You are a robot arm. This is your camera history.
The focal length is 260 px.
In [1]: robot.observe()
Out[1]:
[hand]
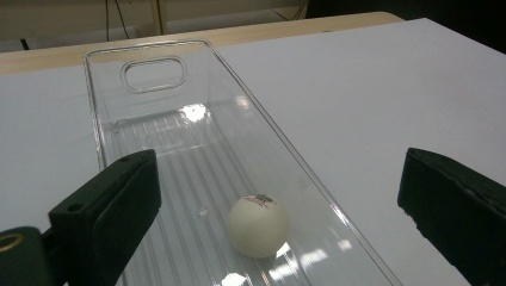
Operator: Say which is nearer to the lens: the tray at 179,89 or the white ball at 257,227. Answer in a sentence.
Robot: Of the tray at 179,89 and the white ball at 257,227, nearest the camera position is the white ball.
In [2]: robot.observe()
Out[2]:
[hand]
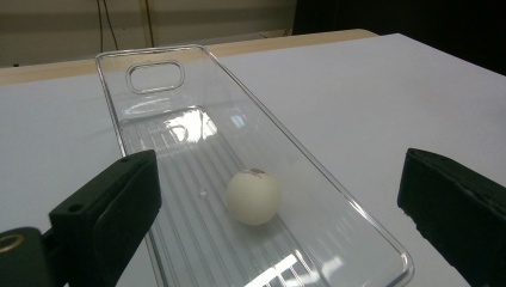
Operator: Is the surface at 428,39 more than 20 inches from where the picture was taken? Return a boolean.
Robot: True
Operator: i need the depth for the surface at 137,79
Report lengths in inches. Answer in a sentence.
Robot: Looking through the camera, the surface at 137,79 is about 10.9 inches away.
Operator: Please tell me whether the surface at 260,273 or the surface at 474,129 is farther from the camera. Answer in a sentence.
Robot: Between the surface at 260,273 and the surface at 474,129, the object deeper in the scene is the surface at 474,129.
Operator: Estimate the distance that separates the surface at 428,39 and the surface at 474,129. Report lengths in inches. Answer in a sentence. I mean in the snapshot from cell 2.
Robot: The direct distance between the surface at 428,39 and the surface at 474,129 works out to 30.6 inches.
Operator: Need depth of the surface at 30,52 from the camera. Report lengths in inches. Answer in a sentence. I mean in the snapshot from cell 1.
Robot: In camera coordinates, the surface at 30,52 has a depth of 13.4 inches.
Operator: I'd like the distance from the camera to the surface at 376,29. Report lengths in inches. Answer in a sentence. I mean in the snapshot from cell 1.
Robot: The distance from the camera to the surface at 376,29 is 19.3 inches.
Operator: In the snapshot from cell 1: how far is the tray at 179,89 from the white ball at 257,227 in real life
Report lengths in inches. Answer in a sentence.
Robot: In the real scene, the white ball at 257,227 and the tray at 179,89 are separated by 6.6 inches, point to point.
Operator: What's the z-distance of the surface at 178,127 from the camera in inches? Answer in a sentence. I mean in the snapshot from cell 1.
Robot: Seen from the camera, the surface at 178,127 lies at a depth of 10.0 inches.
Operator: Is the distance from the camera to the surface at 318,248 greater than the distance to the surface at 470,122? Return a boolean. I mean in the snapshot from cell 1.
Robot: False
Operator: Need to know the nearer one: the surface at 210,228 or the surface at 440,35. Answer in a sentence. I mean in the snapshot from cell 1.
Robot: The nearer to the camera, of the surface at 210,228 and the surface at 440,35, is the surface at 210,228.
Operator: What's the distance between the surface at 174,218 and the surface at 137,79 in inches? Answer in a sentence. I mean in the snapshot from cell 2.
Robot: The 3D distance between the surface at 174,218 and the surface at 137,79 comes to 6.4 inches.
